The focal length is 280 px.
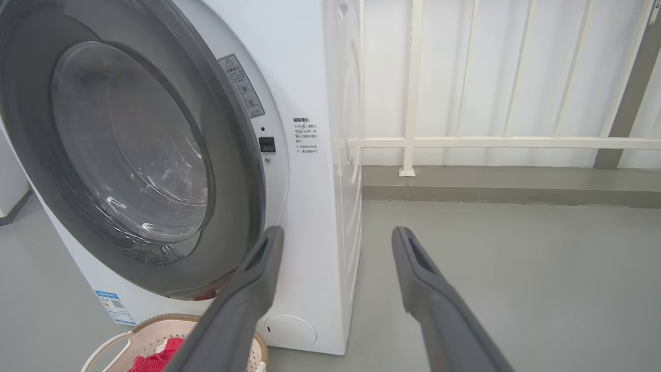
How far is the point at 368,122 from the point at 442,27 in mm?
457

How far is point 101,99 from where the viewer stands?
44.1 centimetres

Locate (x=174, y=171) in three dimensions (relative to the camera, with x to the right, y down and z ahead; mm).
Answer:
(-276, -26, 484)

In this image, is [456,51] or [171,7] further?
[456,51]

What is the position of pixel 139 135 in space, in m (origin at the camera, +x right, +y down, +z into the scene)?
(-0.328, -0.087, 0.473)

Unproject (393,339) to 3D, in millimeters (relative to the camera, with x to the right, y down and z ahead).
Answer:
(141, 344, 585)

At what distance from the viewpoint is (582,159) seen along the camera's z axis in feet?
4.023

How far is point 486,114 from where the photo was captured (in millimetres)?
1210

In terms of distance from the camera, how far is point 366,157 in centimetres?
138.2

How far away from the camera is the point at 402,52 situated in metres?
1.169

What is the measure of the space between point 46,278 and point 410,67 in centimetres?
152.6

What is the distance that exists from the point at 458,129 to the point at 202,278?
1167 millimetres

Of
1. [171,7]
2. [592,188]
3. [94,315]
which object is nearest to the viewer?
[171,7]

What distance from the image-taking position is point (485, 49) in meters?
1.129

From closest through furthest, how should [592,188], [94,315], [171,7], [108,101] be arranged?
1. [171,7]
2. [108,101]
3. [94,315]
4. [592,188]

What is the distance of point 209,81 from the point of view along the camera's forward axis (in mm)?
315

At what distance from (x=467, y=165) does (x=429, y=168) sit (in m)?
0.182

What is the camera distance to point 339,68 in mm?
389

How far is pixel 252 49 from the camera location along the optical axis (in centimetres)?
33.4

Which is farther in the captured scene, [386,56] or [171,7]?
[386,56]

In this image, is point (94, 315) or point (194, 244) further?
point (94, 315)

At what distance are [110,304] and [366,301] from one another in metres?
0.622

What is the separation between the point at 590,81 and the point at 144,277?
165.6 centimetres
